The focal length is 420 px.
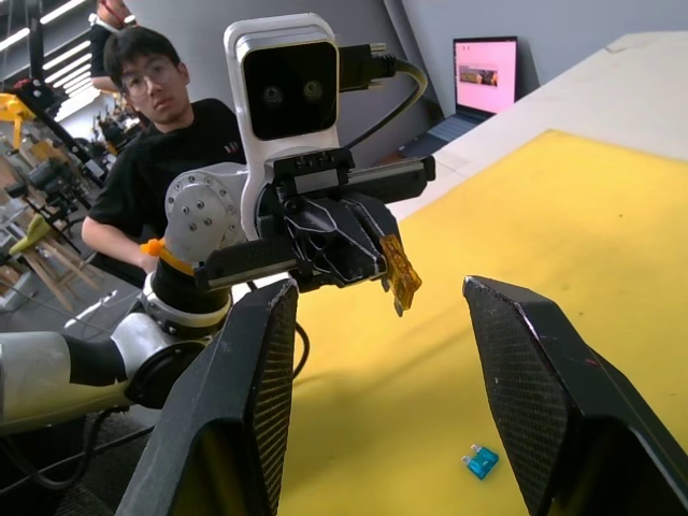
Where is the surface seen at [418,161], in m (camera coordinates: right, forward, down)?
(0.037, 0.203, -0.044)

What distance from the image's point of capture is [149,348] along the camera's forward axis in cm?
29.9

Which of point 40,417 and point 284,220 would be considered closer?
point 284,220

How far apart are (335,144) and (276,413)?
0.146 m

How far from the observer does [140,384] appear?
297 millimetres

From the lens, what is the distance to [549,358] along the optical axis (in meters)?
0.065

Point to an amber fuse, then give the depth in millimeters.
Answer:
(399, 272), 118 millimeters

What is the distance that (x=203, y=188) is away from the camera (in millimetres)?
256

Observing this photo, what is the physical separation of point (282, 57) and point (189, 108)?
94.8 cm

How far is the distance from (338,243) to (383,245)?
24mm

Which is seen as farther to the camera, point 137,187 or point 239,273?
point 137,187

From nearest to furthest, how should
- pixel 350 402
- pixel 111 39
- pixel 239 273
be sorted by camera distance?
pixel 239 273
pixel 350 402
pixel 111 39

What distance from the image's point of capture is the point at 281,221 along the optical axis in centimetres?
17.6

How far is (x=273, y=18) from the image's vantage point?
16.6cm

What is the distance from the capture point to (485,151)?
2.073 ft

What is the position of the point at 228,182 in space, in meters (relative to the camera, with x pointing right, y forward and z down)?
(-0.068, 0.254, -0.043)

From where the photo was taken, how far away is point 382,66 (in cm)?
19.2

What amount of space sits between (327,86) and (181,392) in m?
0.145
